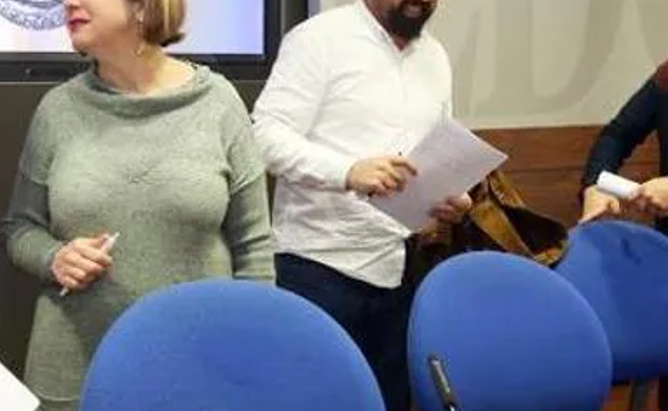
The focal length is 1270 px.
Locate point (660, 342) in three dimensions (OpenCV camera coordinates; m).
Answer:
(0.76, 0.32, 3.05)

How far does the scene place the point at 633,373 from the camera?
10.0ft

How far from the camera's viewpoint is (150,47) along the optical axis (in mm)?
2183

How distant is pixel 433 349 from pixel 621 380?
0.97m

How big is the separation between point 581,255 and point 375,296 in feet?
1.66

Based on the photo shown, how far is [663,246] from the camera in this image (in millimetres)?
3134

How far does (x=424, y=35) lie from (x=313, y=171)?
63 centimetres

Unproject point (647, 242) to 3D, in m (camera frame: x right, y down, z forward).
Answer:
(0.76, 0.09, 3.14)

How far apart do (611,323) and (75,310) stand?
1.43 metres

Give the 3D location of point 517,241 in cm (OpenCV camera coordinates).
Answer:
(45, 9, 315)

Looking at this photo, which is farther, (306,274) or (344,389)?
(306,274)

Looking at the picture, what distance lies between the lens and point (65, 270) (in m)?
2.01

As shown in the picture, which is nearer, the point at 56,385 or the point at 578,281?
the point at 56,385

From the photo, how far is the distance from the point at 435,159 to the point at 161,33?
2.39ft

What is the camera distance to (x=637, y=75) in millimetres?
4637

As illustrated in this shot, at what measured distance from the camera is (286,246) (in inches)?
119

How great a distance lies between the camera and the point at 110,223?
2.07m

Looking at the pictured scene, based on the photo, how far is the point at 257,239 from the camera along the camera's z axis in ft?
7.38

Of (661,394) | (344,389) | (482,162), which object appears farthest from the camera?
(661,394)

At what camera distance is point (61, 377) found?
6.82ft

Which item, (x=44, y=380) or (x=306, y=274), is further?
(x=306, y=274)

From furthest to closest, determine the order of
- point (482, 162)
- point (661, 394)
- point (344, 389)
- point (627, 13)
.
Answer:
point (627, 13), point (661, 394), point (482, 162), point (344, 389)

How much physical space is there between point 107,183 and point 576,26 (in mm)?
2683
